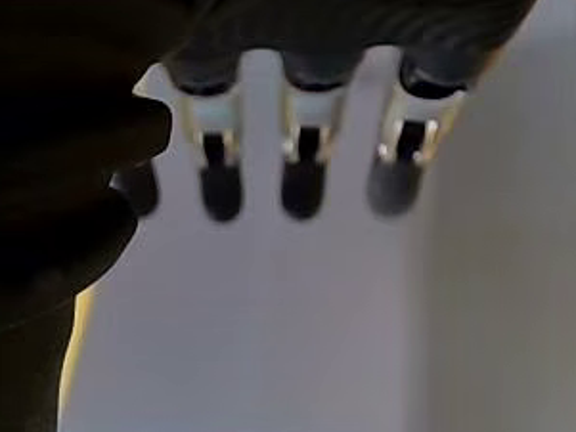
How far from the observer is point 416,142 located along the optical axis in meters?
0.19

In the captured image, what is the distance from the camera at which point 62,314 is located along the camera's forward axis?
72mm

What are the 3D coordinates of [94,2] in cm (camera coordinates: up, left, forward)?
(1.9, 1.8, 5.4)

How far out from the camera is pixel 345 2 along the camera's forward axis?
0.09m

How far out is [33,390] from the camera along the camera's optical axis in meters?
0.07

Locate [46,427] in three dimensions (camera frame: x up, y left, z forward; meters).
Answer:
(-0.032, 0.036, 0.081)

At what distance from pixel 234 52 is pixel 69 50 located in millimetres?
58

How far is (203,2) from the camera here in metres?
0.07

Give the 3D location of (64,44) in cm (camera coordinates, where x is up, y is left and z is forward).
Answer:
(1.6, 2.1, 5.4)

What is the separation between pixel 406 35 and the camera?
10.4 cm

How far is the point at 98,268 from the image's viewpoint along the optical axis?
6.9cm

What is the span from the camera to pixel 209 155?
17.7 cm

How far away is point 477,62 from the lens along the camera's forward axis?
0.380ft
